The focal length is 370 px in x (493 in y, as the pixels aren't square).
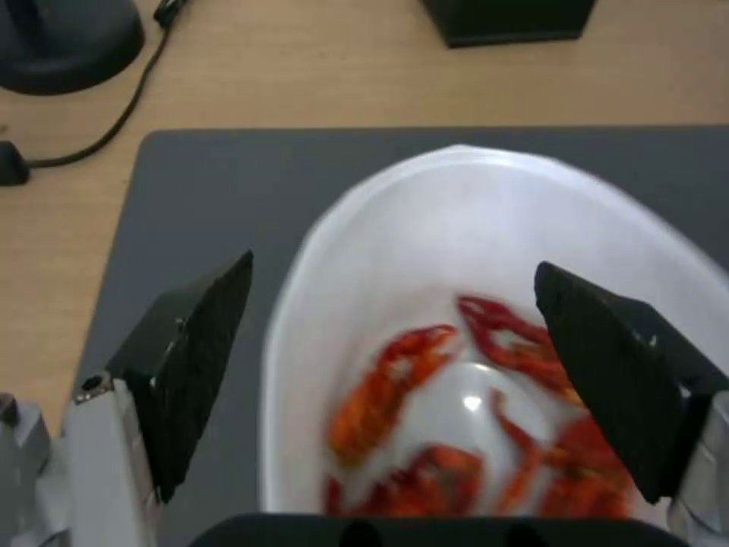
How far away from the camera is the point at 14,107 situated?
36.8 centimetres

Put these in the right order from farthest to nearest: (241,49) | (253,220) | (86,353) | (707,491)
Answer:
(241,49), (253,220), (86,353), (707,491)

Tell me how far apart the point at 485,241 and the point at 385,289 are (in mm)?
69

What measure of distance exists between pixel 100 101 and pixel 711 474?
49.4 cm

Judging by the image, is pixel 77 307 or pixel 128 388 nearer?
pixel 128 388

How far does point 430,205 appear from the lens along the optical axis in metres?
0.218

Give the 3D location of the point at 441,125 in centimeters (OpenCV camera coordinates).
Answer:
(8.6, -12.4, 40.6)

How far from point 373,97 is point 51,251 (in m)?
0.323

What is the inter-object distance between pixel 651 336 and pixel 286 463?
124 mm

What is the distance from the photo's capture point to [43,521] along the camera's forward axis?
0.070 m

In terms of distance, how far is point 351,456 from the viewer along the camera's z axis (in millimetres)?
212

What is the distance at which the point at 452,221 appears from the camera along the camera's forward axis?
22.4 cm

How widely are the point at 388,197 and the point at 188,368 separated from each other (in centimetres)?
14.0

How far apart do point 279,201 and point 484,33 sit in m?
0.311

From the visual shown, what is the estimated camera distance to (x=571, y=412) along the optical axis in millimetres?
229

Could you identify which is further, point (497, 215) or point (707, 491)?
point (497, 215)

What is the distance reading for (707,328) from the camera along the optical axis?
0.614 feet

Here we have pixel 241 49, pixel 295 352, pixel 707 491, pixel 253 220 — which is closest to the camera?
pixel 707 491

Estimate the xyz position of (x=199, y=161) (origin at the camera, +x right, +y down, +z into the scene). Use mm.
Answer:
(-156, -81, 347)

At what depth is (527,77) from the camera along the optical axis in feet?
1.544

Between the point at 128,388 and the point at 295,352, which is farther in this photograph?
the point at 295,352

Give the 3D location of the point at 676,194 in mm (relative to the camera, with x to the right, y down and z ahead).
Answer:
(325, -63, 379)

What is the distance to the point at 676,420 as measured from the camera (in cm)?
7.5
